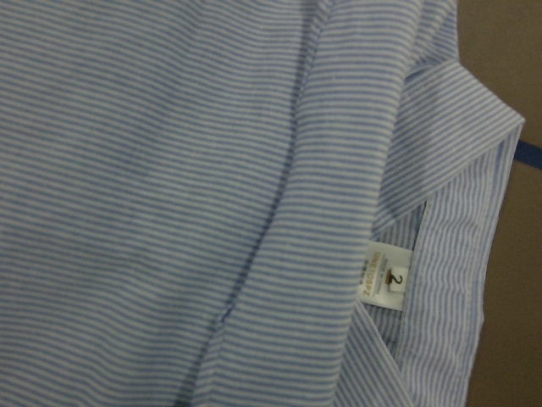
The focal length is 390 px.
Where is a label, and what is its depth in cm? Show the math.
Location: (384, 270)
Endpoints: (379, 305), (389, 245)
Size in pixels = sqrt((389 - 379)**2 + (305 - 245)**2) = 61 px
Physical size ~ 2.5 cm
Distance from the camera = focal length * physical size / size in pixels = 390 * 2.5 / 61 = 16.0 cm
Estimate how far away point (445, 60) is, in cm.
17.0
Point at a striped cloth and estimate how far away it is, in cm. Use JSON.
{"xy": [207, 157], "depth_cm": 14.9}
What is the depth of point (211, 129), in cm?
15.2
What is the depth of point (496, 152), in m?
0.17
